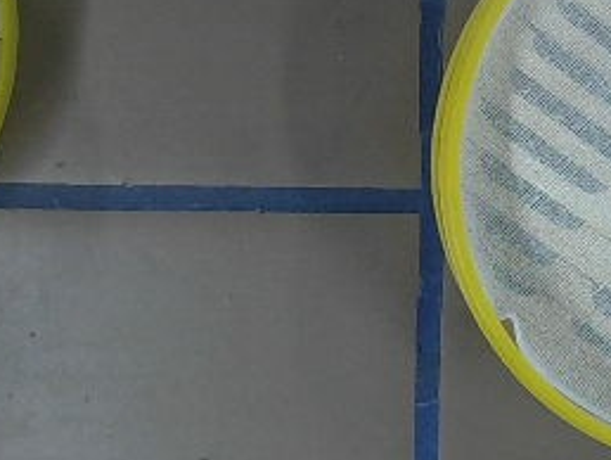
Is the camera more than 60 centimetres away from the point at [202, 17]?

no

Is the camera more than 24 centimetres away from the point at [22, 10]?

yes

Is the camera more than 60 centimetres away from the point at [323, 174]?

no

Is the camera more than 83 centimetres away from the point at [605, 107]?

no

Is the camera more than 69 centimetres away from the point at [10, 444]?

no

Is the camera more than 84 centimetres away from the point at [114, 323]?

no

